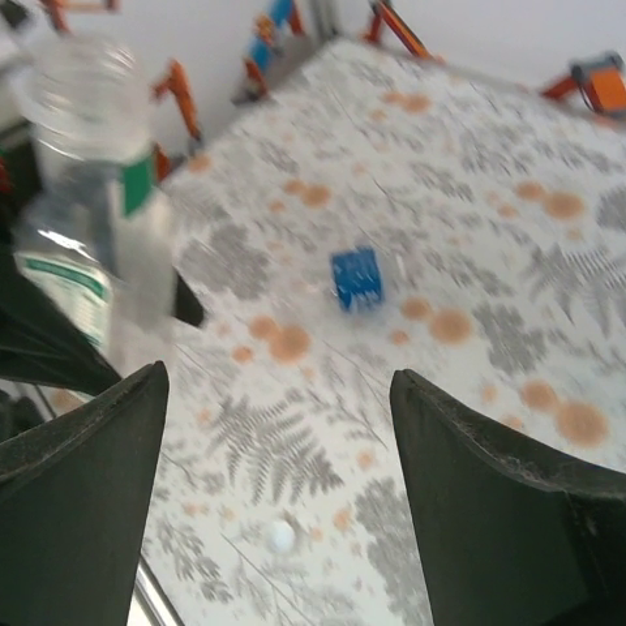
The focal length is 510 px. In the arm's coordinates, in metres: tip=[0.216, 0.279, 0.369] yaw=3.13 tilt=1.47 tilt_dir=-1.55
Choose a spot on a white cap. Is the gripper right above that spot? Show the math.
White cap: pixel (278, 535)
Spot straight below the gripper: (401, 562)
Offset right in the picture ≈ -0.109 m
Offset up in the picture ≈ 0.027 m
Picture right, in the arm's axes = (cos(yaw), sin(yaw)) = (cos(3.13), sin(3.13)) = (-1.000, 0.012)
Picture up, in the arm's axes = (-sin(yaw), cos(yaw)) = (-0.012, -1.000)
Move = offset right · picture right + offset up · picture up = -0.109 · (-1.000, 0.012) + 0.027 · (-0.012, -1.000) = (0.109, -0.028) m
Goal = tip + move = (0.216, 0.279) + (0.109, -0.028) = (0.325, 0.251) m
Length of the move = √(0.109² + (-0.028)²) = 0.113 m
Lined up (within 0.02 m)? 0.113 ≥ 0.02, so no
